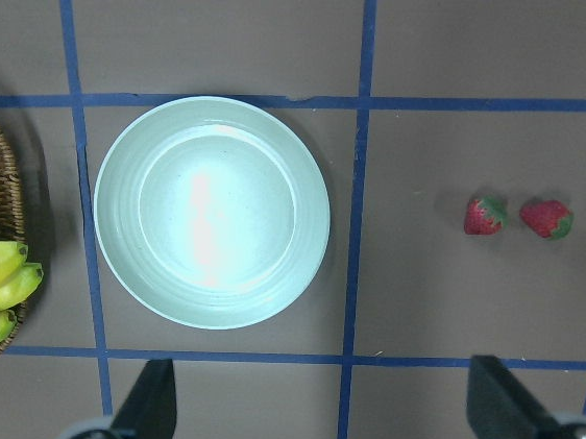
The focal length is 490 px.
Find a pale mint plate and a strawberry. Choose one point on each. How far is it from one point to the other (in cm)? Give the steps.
Pale mint plate: at (213, 216), depth ≈ 42.4 cm
Strawberry: at (550, 218), depth ≈ 39.2 cm
Gap across the image ≈ 27.6 cm
Depth gap = 42.4 - 39.2 = 3.2 cm
Straight-line distance = √(gap across the image² + depth gap²) = √(27.6² + 3.2²) = 27.8 cm
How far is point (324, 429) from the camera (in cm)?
49.1
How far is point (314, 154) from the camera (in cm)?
41.1
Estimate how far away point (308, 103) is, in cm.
39.9
